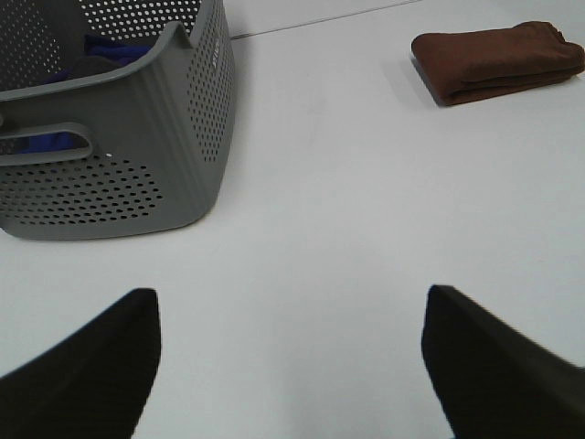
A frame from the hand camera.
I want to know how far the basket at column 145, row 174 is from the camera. ~38.8 cm
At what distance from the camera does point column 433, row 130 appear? ~51.6 cm
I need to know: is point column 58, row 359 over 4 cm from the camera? Yes
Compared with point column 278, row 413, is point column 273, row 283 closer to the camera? No
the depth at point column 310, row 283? ~40.5 cm
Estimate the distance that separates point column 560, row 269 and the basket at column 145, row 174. ~36.3 cm
